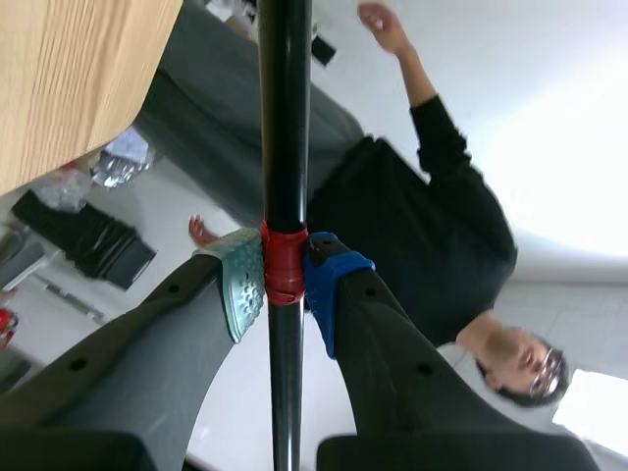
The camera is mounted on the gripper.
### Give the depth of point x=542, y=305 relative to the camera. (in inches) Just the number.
86

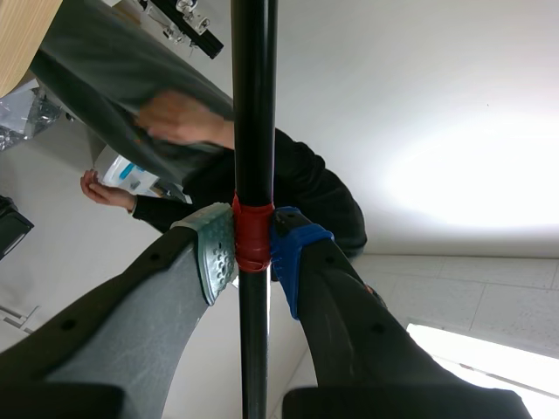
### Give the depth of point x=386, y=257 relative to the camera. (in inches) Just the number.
100

